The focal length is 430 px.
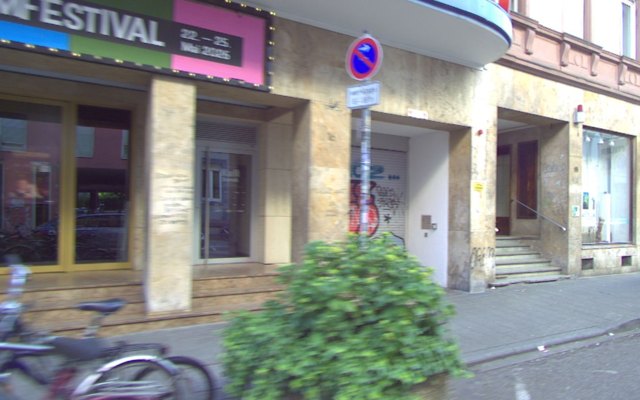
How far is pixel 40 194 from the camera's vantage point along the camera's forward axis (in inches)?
255

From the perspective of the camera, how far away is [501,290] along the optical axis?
768cm

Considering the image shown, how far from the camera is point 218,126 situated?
7.69m

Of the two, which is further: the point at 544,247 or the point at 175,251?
the point at 544,247

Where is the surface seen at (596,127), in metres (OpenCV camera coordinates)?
(6.78, -1.71, 10.27)

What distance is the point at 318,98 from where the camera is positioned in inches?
249

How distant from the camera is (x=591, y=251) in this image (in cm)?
994

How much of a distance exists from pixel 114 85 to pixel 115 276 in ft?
9.27

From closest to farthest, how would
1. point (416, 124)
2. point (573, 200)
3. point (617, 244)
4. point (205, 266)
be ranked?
point (205, 266), point (416, 124), point (573, 200), point (617, 244)

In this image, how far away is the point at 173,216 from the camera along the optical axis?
534cm

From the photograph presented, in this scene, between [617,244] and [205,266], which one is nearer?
[205,266]

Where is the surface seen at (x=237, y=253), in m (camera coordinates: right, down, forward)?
(-1.49, 0.94, 7.83)

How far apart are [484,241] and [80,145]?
26.4ft

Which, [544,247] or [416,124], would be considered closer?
[416,124]

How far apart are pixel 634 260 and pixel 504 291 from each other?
5.92 metres

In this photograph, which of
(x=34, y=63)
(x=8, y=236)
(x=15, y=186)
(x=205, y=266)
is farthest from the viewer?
(x=8, y=236)

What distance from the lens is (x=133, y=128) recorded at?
6749 mm

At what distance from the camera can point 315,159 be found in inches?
249

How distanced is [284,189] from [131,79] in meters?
3.17

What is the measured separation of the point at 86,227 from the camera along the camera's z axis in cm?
859

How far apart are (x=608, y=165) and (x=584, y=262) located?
10.6 feet

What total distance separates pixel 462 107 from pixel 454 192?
4.95 feet

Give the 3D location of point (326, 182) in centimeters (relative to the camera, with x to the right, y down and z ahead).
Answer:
(10, -24, 636)
